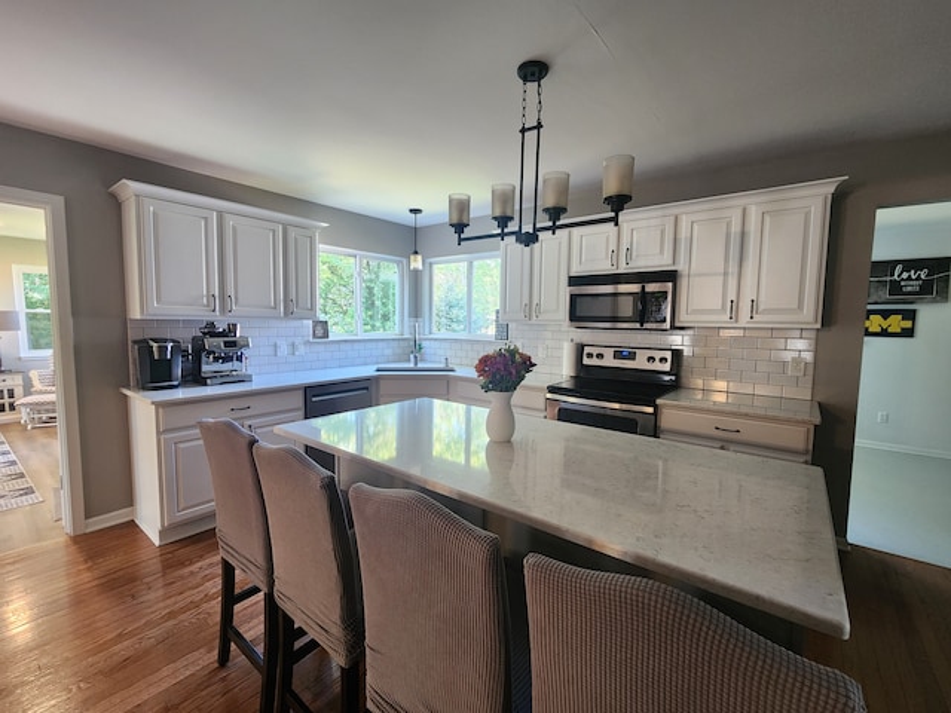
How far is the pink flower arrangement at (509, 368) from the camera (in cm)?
165.7
